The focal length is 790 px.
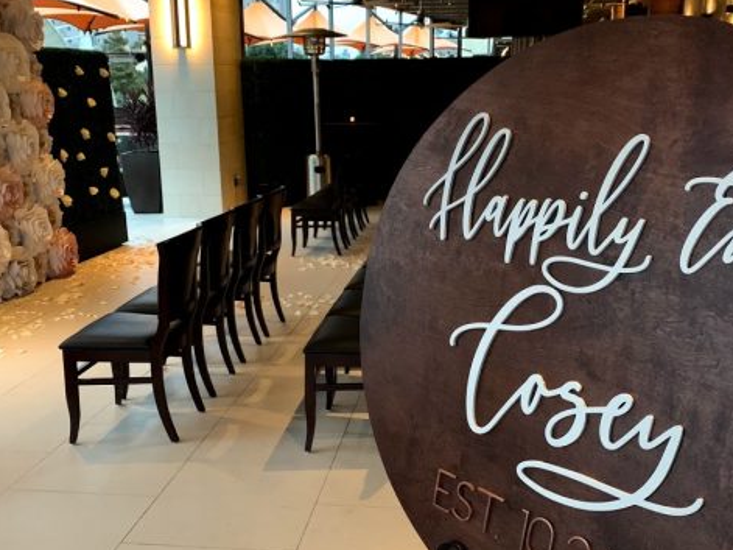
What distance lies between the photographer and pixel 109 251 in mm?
7647

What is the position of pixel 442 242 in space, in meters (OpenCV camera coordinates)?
(0.11, -0.04, 1.09)

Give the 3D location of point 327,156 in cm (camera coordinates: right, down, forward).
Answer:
(-46, -140, 942)

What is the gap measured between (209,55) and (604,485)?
29.0 feet

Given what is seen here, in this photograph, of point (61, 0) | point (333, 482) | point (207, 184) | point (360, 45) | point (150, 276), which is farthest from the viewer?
point (360, 45)

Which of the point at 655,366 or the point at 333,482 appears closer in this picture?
the point at 655,366

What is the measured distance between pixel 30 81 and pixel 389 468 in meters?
5.50

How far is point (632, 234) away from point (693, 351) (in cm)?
15

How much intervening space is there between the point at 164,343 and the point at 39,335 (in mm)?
1995

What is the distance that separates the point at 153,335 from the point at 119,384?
1.19 feet

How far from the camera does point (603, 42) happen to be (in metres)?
1.00

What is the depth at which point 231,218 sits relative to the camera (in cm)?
424

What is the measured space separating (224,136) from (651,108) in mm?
8883

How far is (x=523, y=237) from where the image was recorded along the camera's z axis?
1.02m

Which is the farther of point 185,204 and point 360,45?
point 360,45

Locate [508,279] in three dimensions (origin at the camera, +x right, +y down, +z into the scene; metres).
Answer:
(0.18, 0.01, 1.03)

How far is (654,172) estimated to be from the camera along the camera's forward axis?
36.1 inches

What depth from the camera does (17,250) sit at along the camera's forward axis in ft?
19.1

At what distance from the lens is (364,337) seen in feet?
3.93

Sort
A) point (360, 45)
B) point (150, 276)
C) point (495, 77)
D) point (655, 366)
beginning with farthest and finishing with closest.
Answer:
1. point (360, 45)
2. point (150, 276)
3. point (495, 77)
4. point (655, 366)

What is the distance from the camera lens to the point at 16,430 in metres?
3.65

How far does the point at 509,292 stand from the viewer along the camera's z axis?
102cm
